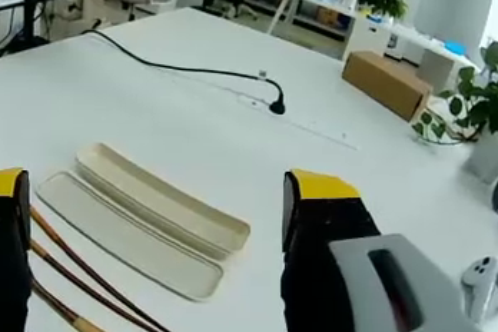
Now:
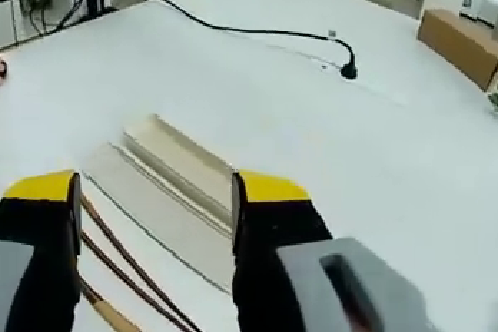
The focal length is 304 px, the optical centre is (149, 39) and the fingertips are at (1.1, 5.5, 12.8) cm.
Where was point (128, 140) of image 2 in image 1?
[81, 169]
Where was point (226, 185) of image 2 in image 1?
[181, 208]
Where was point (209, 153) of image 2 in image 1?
[159, 180]
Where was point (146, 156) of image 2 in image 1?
[101, 184]
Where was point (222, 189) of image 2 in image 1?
[179, 213]
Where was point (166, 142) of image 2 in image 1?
[116, 170]
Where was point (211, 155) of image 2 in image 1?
[160, 181]
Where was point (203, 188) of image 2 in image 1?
[162, 212]
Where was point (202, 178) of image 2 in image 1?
[157, 203]
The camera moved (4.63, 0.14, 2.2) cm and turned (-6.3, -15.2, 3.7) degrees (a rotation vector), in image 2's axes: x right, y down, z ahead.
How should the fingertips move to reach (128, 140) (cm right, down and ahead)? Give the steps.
In image 1: (81, 169)
Lens distortion: too large to triangulate
Depth by eye ≈ 37.2 cm
Right of the camera ≈ -2.8 cm
Down from the camera ≈ 13.0 cm
Offset = (right, down, depth) − fingertips = (-2.8, 13.0, 37.2) − (1.1, 5.5, 12.8) = (-3.9, 7.5, 24.4) cm
Between the fingers? no
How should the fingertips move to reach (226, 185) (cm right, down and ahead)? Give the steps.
In image 1: (181, 208)
Lens distortion: too large to triangulate
Depth by eye ≈ 30.4 cm
Right of the camera ≈ 8.6 cm
Down from the camera ≈ 16.3 cm
Offset = (right, down, depth) − fingertips = (8.6, 16.3, 30.4) − (1.1, 5.5, 12.8) = (7.5, 10.8, 17.6) cm
Between the fingers? no
